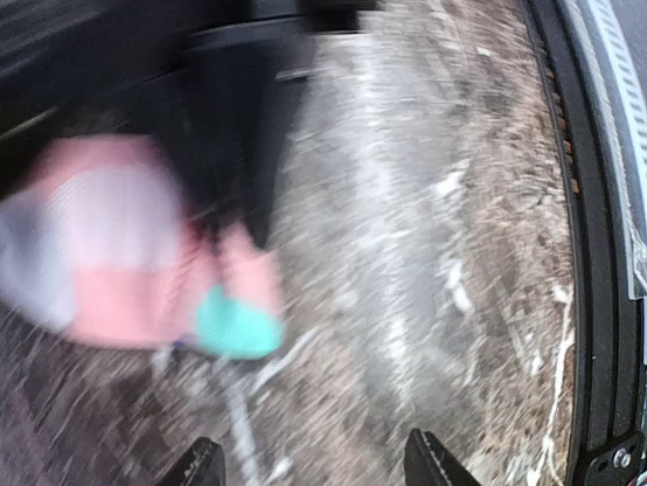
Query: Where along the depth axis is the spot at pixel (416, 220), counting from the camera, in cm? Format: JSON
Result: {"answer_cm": 18.3}
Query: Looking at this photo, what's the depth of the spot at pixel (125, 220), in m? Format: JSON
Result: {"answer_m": 0.136}
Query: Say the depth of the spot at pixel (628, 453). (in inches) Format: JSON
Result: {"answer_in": 7.7}
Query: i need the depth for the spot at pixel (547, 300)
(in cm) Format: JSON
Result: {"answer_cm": 19.6}
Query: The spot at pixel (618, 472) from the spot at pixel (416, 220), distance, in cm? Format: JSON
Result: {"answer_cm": 23.1}
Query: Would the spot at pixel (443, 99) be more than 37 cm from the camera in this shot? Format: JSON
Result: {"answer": false}
